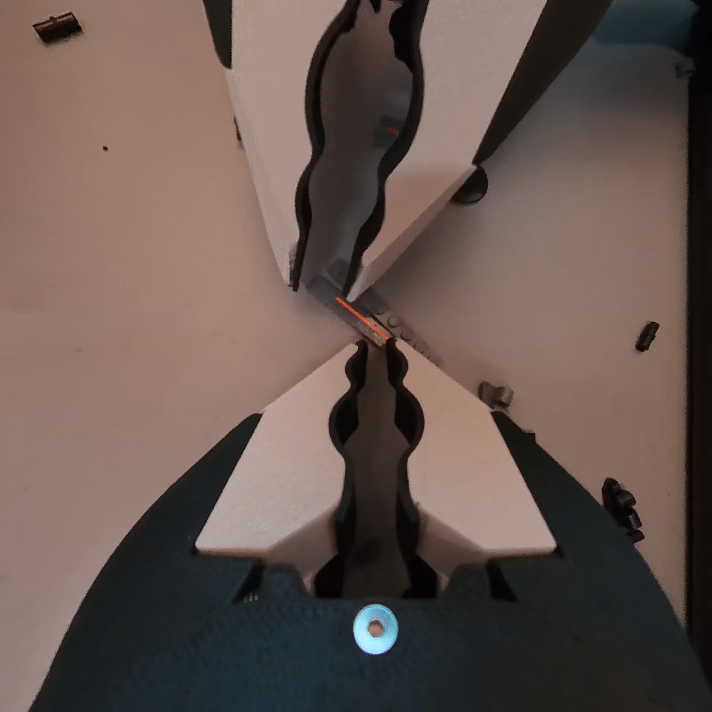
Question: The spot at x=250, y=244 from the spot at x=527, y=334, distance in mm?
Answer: About 133 mm.

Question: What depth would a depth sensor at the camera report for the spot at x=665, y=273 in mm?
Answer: About 187 mm.

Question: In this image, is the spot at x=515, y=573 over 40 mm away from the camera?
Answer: Yes.

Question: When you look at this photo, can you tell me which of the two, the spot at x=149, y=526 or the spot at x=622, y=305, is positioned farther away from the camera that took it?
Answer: The spot at x=622, y=305.

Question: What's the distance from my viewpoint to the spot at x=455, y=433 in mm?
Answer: About 85 mm.

